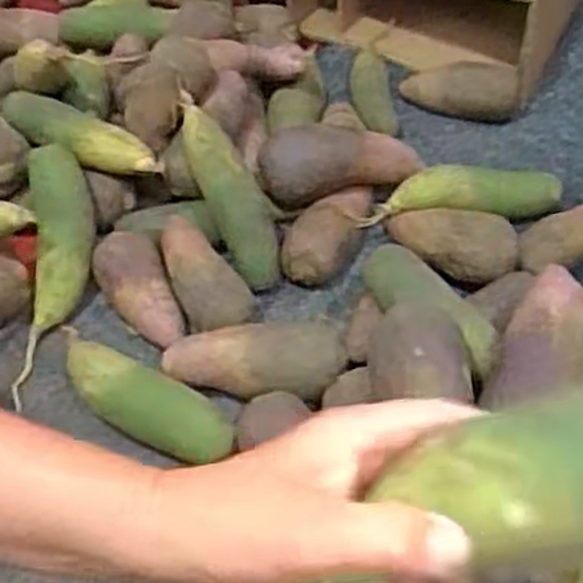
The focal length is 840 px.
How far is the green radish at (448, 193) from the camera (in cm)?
93.5
